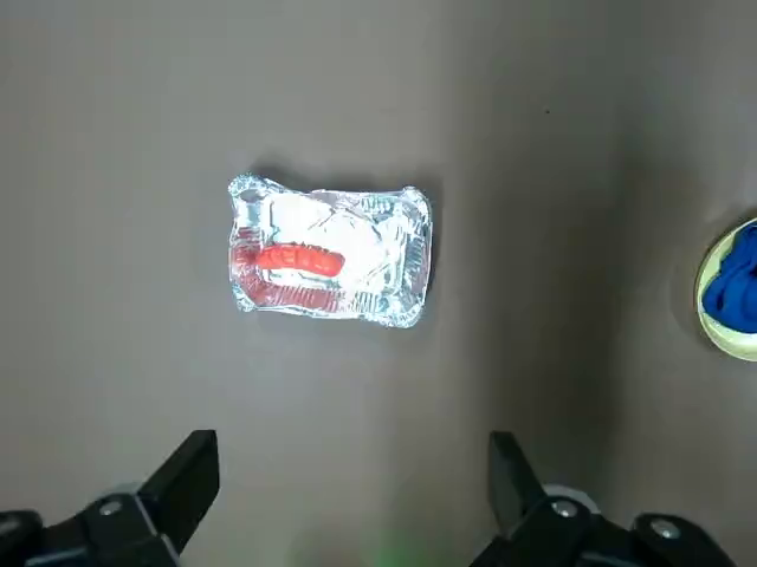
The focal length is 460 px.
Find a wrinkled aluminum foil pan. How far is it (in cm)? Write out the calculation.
Location: (396, 266)
Opposite edges: (230, 243), (430, 259)
Span in pixels = √((430 − 230)² + (259 − 243)²) = 201 px
Physical span ≈ 22.6 cm
Depth = focal length × physical span / span in pixels = 460 × 22.6 / 201 = 51.7 cm
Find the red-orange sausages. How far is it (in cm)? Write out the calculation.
Location: (301, 260)
Opposite edges: (258, 253), (342, 264)
Span in pixels = √((342 − 258)² + (264 − 253)²) = 85 px
Physical span ≈ 10.0 cm
Depth = focal length × physical span / span in pixels = 460 × 10.0 / 85 = 54.1 cm
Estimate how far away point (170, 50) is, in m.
0.511
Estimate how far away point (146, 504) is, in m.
0.105
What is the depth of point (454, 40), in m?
0.505
